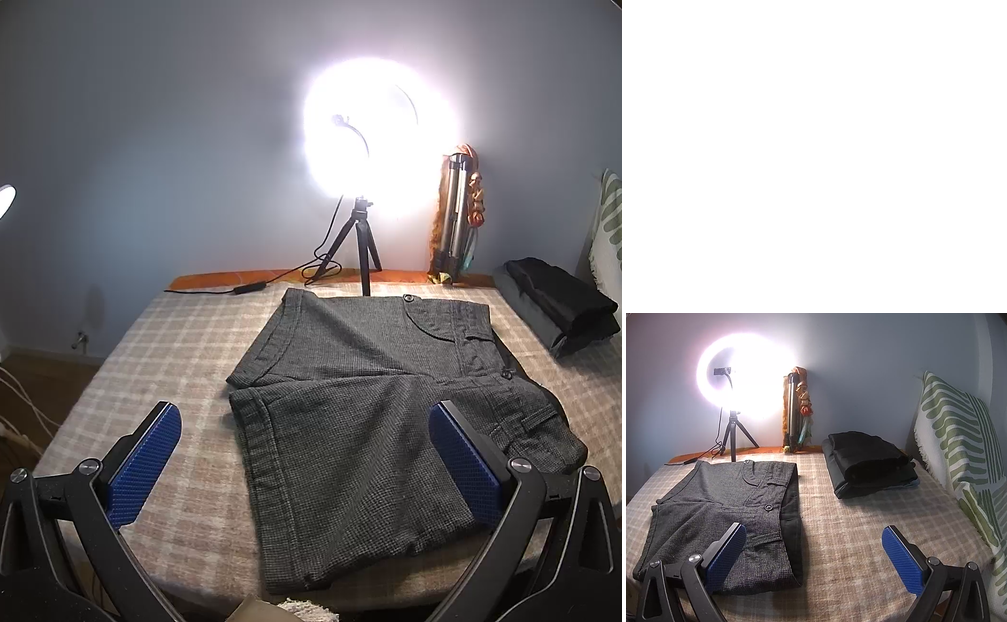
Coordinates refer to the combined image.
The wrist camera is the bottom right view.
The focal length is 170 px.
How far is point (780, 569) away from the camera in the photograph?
0.202 m

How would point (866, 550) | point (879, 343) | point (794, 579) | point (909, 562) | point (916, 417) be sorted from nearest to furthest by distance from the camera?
point (909, 562) < point (794, 579) < point (866, 550) < point (879, 343) < point (916, 417)

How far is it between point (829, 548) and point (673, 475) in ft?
2.063

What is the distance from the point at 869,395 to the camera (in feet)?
2.000

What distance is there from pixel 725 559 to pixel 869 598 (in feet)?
0.794

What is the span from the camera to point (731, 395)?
0.488 metres

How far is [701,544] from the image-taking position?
240 mm

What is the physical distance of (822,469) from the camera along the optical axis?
1.736 feet

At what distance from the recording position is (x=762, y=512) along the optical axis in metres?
0.314

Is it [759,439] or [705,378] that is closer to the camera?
[705,378]

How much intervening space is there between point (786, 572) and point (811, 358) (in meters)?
0.638

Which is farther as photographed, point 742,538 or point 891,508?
point 891,508

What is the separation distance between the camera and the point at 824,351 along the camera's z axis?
506 millimetres

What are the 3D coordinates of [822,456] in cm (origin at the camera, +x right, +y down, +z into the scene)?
(2.4, -4.1, 61.1)

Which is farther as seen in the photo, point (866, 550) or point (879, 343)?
point (879, 343)

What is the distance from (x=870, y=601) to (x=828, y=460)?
407mm

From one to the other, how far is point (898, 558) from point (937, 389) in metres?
0.721

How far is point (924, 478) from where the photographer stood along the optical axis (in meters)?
0.510

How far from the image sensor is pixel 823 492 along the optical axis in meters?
0.428

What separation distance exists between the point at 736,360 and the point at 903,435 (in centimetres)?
79.9

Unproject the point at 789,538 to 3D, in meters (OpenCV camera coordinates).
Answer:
(-0.045, 0.121, 0.261)

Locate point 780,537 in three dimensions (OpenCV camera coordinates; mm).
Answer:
(-59, 115, 253)

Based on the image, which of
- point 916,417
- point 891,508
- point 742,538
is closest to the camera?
point 742,538
